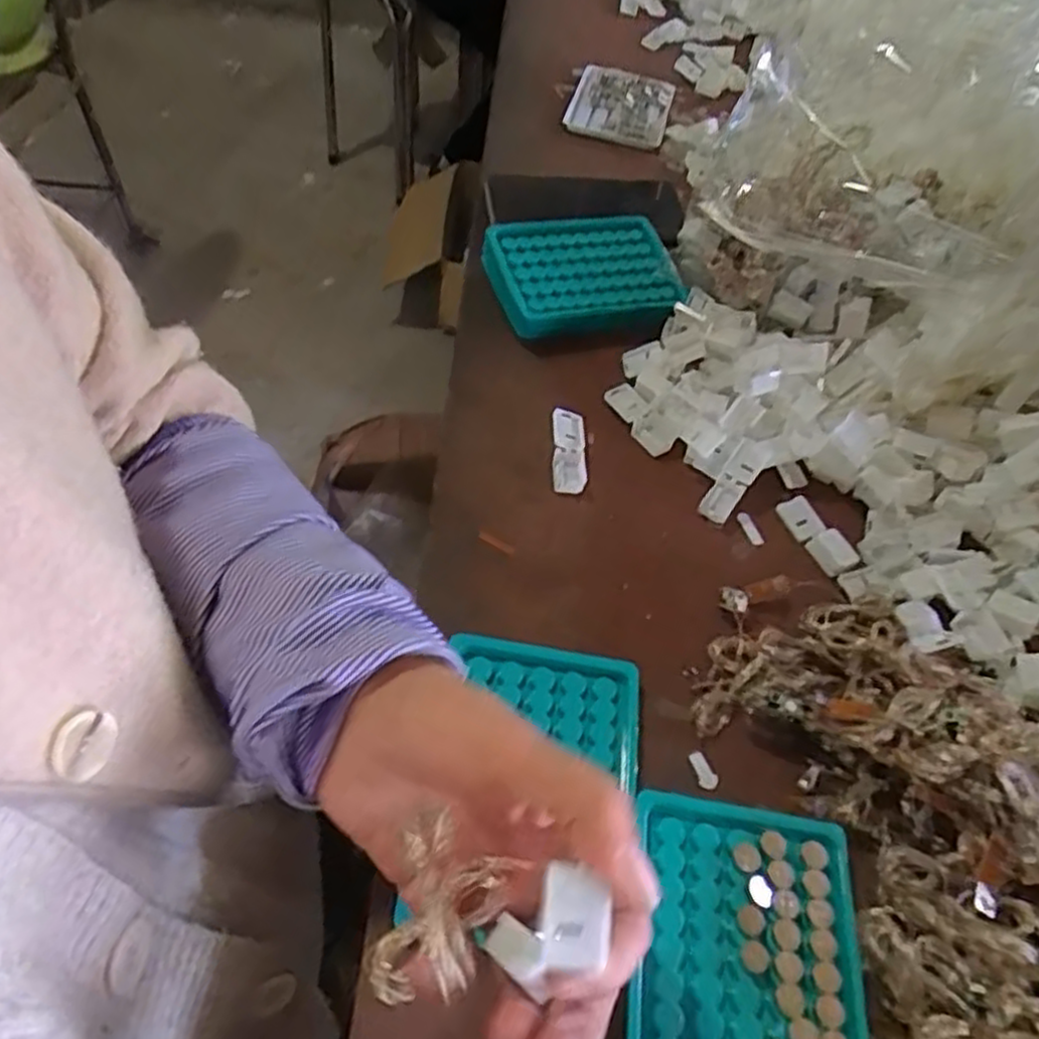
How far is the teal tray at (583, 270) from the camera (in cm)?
55.2
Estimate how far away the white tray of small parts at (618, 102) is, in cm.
74.4
